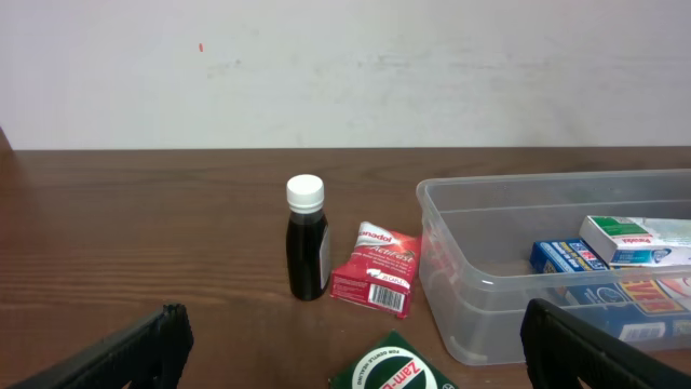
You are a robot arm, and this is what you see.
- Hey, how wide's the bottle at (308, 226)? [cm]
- 3.4 centimeters
